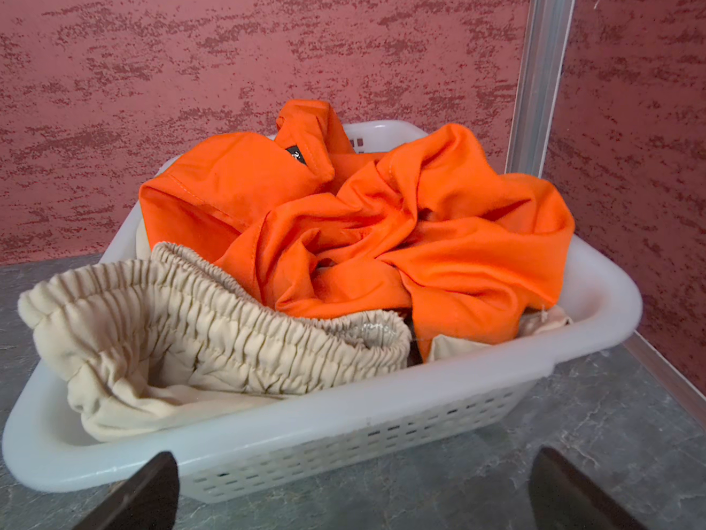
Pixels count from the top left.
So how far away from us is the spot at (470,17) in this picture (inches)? Looks like 15.5 inches.
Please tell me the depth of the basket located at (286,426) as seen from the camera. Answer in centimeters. 13.1 centimeters from the camera.
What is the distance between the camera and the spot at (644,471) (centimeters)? The spot at (644,471) sits about 20.0 centimeters away.
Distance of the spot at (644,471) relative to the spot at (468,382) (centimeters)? It's about 14.9 centimeters.
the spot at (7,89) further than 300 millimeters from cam Yes
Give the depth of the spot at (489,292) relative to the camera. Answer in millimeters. That's 175 millimeters.
